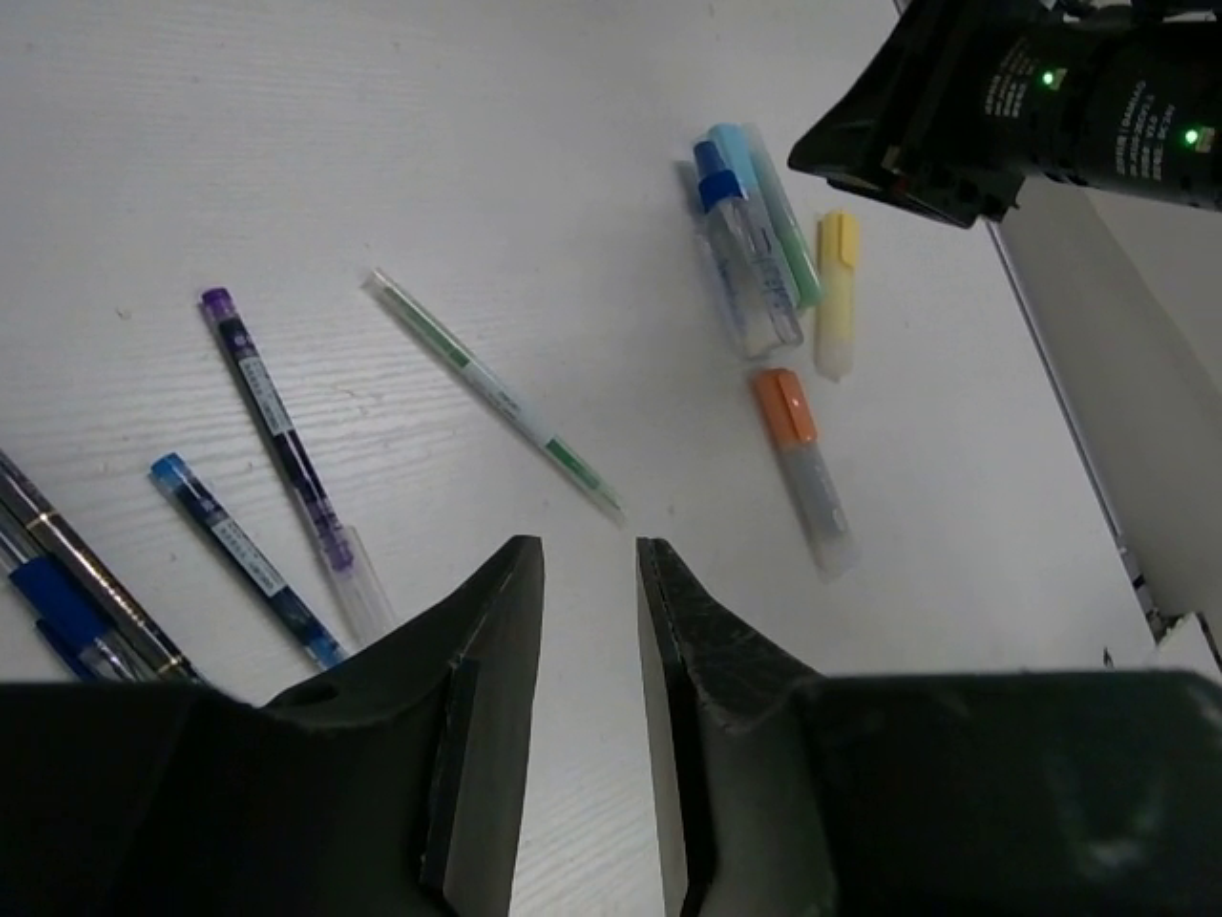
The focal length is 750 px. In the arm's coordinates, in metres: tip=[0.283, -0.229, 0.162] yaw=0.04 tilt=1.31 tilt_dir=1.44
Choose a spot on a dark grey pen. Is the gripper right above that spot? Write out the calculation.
Dark grey pen: at (23, 497)
Where the gripper would land: (373, 644)
Gap right in the image ≈ -0.111 m
Gap up in the image ≈ 0.033 m
Image right, in the arm's axes = (cos(yaw), sin(yaw)) = (cos(0.04), sin(0.04)) = (0.999, 0.040)
Image up, in the arm's axes = (-sin(yaw), cos(yaw)) = (-0.040, 0.999)
Move = gap right × image right + gap up × image up = -0.111 × (0.999, 0.040) + 0.033 × (-0.040, 0.999) = (-0.112, 0.029) m
New position = tip + move = (0.283, -0.229) + (-0.112, 0.029) = (0.171, -0.200) m
Length of the move = √((-0.112)² + 0.029²) = 0.116 m
Lined up (within 0.02 m)? 0.116 ≥ 0.02, so no
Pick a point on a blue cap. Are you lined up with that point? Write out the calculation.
Blue cap: at (718, 182)
Where the gripper would land: (373, 644)
Gap right in the image ≈ 0.155 m
Gap up in the image ≈ 0.263 m
Image right, in the arm's axes = (cos(yaw), sin(yaw)) = (cos(0.04), sin(0.04)) = (0.999, 0.040)
Image up, in the arm's axes = (-sin(yaw), cos(yaw)) = (-0.040, 0.999)
Move = gap right × image right + gap up × image up = 0.155 × (0.999, 0.040) + 0.263 × (-0.040, 0.999) = (0.144, 0.269) m
New position = tip + move = (0.283, -0.229) + (0.144, 0.269) = (0.427, 0.040) m
Length of the move = √(0.144² + 0.269²) = 0.305 m
Lined up (within 0.02 m)? 0.305 ≥ 0.02, so no
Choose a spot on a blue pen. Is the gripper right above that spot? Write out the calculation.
Blue pen: at (90, 648)
Where the gripper would land: (373, 644)
Gap right in the image ≈ -0.085 m
Gap up in the image ≈ -0.009 m
Image right, in the arm's axes = (cos(yaw), sin(yaw)) = (cos(0.04), sin(0.04)) = (0.999, 0.040)
Image up, in the arm's axes = (-sin(yaw), cos(yaw)) = (-0.040, 0.999)
Move = gap right × image right + gap up × image up = -0.085 × (0.999, 0.040) + (-0.009) × (-0.040, 0.999) = (-0.085, -0.012) m
New position = tip + move = (0.283, -0.229) + (-0.085, -0.012) = (0.198, -0.241) m
Length of the move = √((-0.085)² + (-0.012)²) = 0.086 m
Lined up (within 0.02 m)? 0.086 ≥ 0.02, so no
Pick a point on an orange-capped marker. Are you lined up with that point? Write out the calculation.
Orange-capped marker: at (778, 390)
Where the gripper would land: (373, 644)
Gap right in the image ≈ 0.200 m
Gap up in the image ≈ 0.151 m
Image right, in the arm's axes = (cos(yaw), sin(yaw)) = (cos(0.04), sin(0.04)) = (0.999, 0.040)
Image up, in the arm's axes = (-sin(yaw), cos(yaw)) = (-0.040, 0.999)
Move = gap right × image right + gap up × image up = 0.200 × (0.999, 0.040) + 0.151 × (-0.040, 0.999) = (0.194, 0.159) m
New position = tip + move = (0.283, -0.229) + (0.194, 0.159) = (0.477, -0.070) m
Length of the move = √(0.194² + 0.159²) = 0.251 m
Lined up (within 0.02 m)? 0.251 ≥ 0.02, so no
